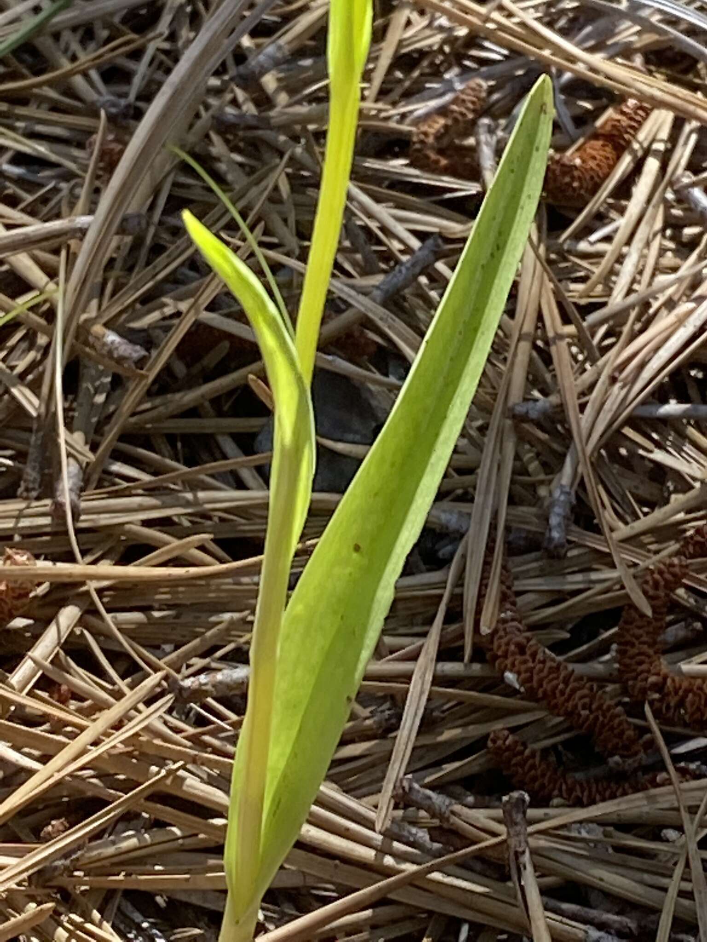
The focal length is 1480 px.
Is the distance from the camera to the green stem at pixel (260, 691) greater than the distance to point (437, 613)?
Options: No | Yes
No

What's the range from the camera to the green plant shoot at pixel (393, 495)?
Options: 0.136 m | 0.197 m
0.197 m

i need the depth for point (508, 617)
Options: 0.187 m | 0.282 m
0.282 m

Checking: how far is point (136, 771) from my camera right now?
Options: 0.262 m | 1.170 m | 0.553 m | 2.474 m
0.262 m

